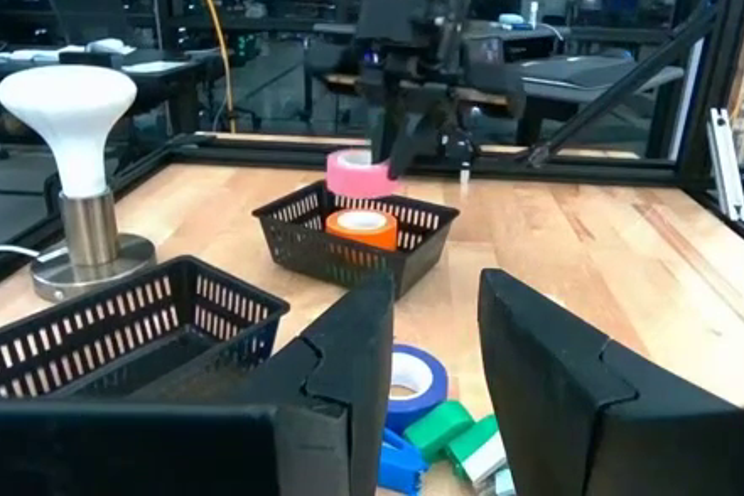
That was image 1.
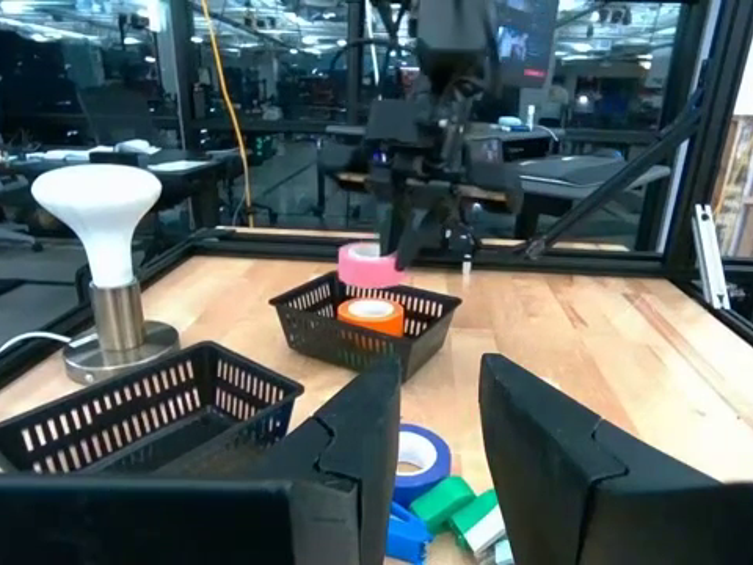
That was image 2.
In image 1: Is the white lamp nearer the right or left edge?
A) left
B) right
A
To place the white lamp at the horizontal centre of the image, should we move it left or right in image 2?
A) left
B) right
B
